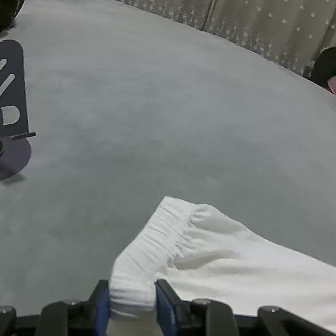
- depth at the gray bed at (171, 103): 478 mm.
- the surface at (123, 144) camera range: 334 mm.
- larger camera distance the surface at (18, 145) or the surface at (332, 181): The surface at (332, 181).
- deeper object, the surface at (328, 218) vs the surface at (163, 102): The surface at (163, 102).
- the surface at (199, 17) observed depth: 2264 mm.
